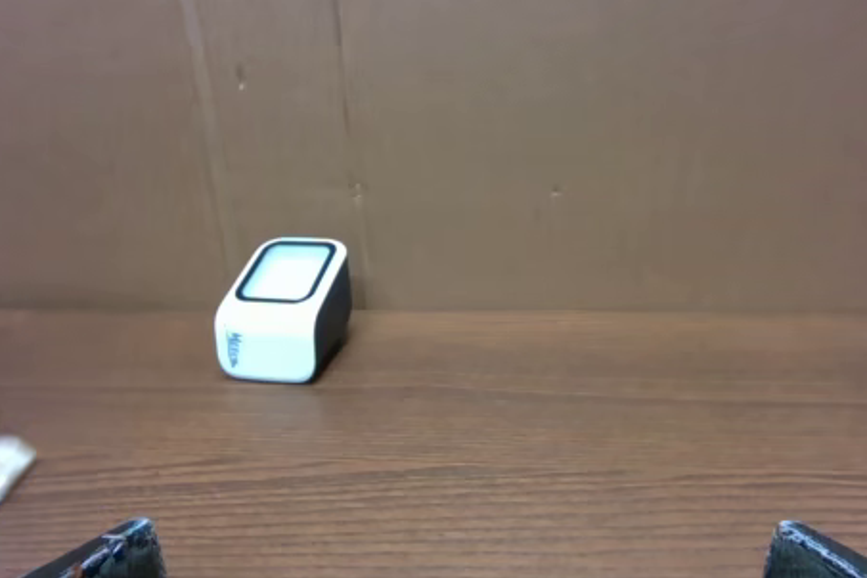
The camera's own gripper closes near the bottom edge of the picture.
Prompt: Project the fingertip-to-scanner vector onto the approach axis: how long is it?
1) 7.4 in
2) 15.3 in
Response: 2)

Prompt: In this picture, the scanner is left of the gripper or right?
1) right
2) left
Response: 2)

